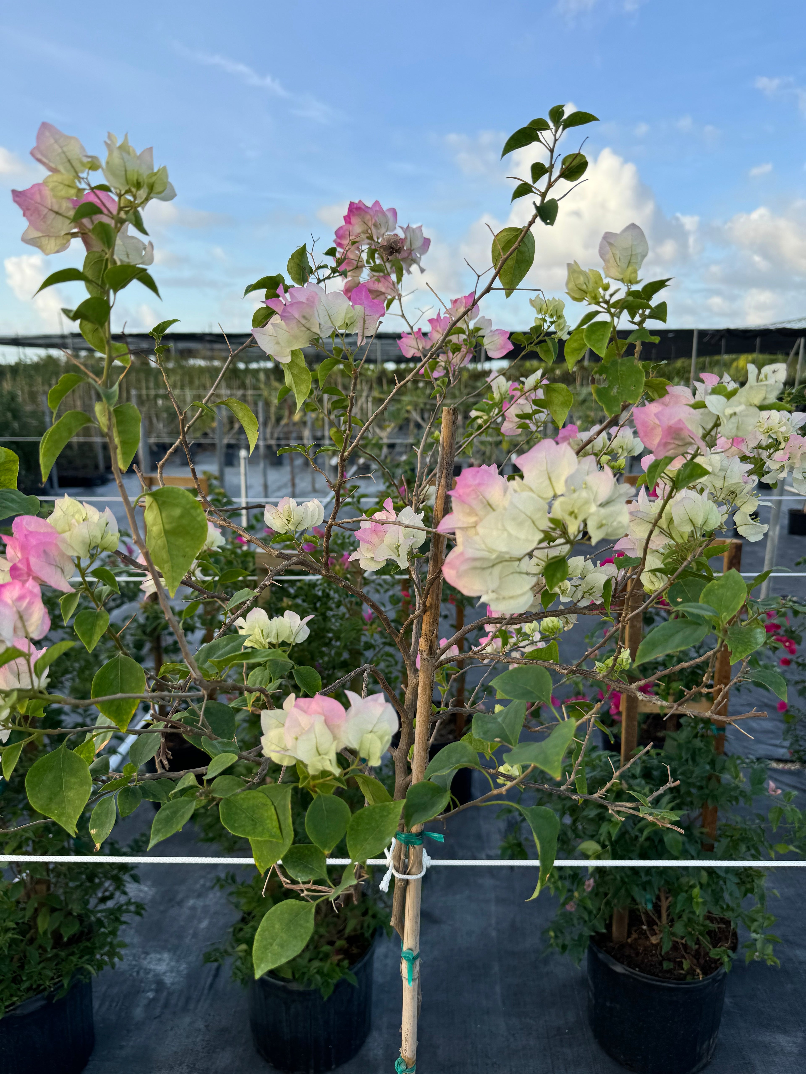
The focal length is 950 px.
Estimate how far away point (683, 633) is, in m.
0.798
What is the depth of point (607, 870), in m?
1.719
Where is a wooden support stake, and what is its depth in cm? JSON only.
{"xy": [628, 723], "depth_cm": 175.2}
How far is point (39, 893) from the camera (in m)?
1.737
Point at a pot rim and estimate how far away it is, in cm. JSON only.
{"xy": [649, 976], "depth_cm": 171.5}
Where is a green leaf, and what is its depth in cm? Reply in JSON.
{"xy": [174, 532], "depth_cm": 79.3}
